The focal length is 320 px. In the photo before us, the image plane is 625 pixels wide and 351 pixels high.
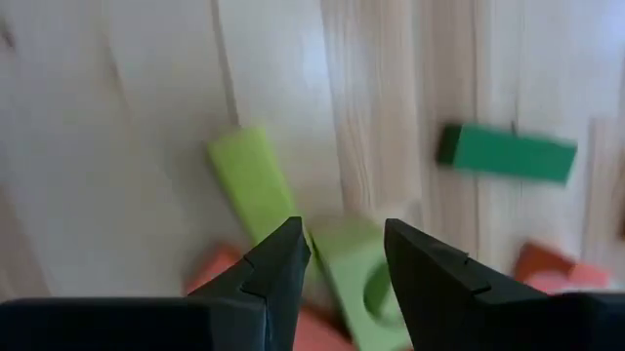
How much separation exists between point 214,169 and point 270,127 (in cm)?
3.2

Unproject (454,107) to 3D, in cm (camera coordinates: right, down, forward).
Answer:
(7.0, -3.5, 16.3)

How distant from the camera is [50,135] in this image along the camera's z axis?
0.408 ft

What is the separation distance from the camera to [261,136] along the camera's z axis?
13.1 centimetres

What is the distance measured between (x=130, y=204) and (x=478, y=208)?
17.7cm

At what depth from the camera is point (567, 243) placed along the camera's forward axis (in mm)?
200

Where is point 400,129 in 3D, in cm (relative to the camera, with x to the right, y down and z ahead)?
(4.1, -2.4, 15.8)

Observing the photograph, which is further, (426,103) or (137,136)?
(426,103)

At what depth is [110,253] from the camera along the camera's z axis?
5.46 inches

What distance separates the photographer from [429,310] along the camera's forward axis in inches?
2.88

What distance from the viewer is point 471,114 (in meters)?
0.165

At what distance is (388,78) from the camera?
151 millimetres

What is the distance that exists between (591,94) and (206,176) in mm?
216

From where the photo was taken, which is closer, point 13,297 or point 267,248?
point 267,248

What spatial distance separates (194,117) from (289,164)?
0.046 m

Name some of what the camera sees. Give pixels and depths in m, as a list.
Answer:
- light green bar (252, 183): 0.132 m
- light green arched block (359, 278): 0.135 m

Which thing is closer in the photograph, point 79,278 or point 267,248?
point 267,248

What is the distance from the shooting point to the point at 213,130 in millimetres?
138
